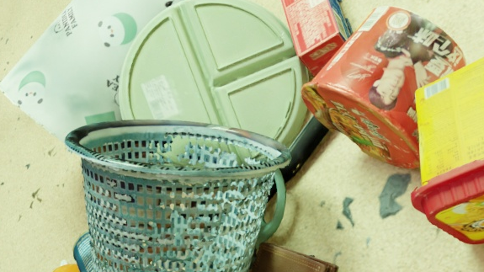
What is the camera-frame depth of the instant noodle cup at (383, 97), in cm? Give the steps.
Edge pixels: (426, 19), (360, 149)
True size across the view ≈ 14.2 cm
Size in the image = √((426 - 360)² + (149 - 19)²) = 146 px
Focal length ≈ 770 px
Distance from the camera = focal length × true size / size in the image = 770 × 14.2 / 146 = 74.9 cm
